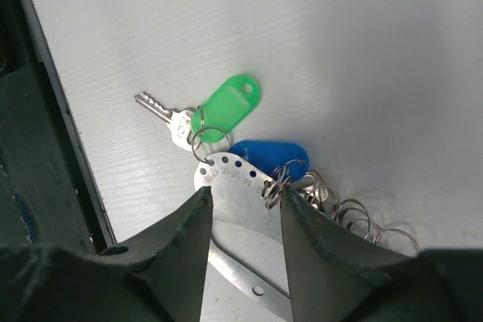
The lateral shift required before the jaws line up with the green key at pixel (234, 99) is 0.7 cm left.
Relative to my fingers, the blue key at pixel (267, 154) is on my right.
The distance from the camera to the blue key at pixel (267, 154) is 17.6 cm.
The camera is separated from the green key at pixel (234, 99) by 17.3 cm.
